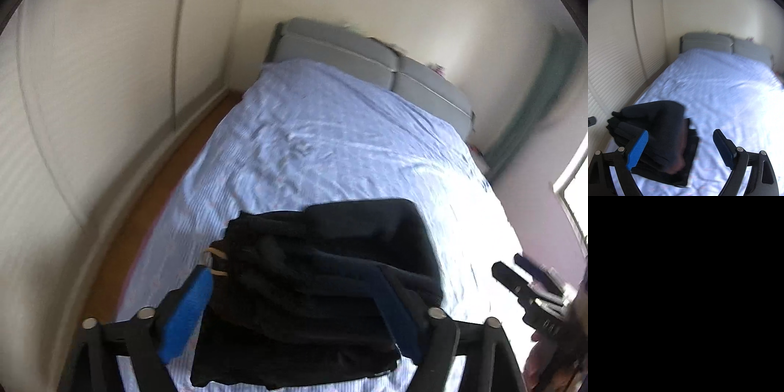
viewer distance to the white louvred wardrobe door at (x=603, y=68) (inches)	26.4
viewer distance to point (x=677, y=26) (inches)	59.6
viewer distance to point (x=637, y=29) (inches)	37.1
